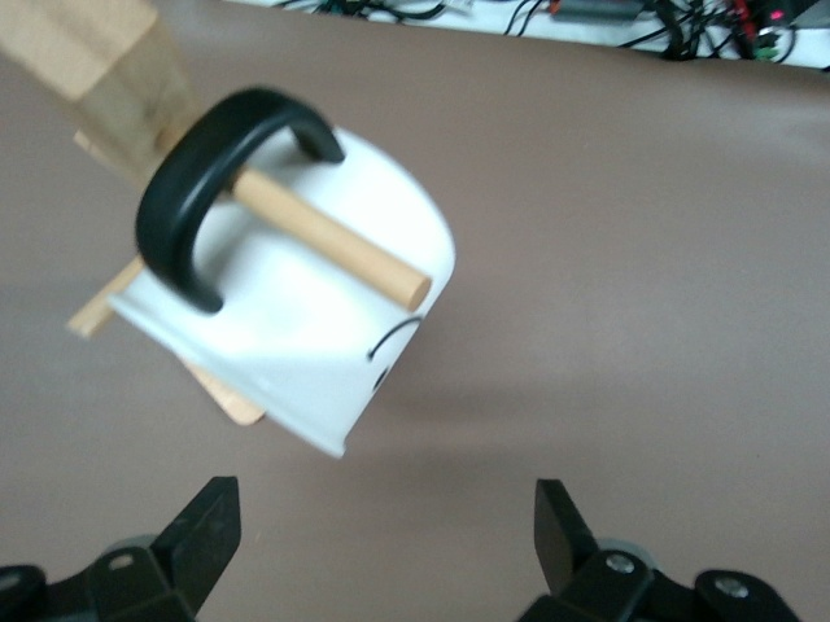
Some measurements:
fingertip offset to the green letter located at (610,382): not visible
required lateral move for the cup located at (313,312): left
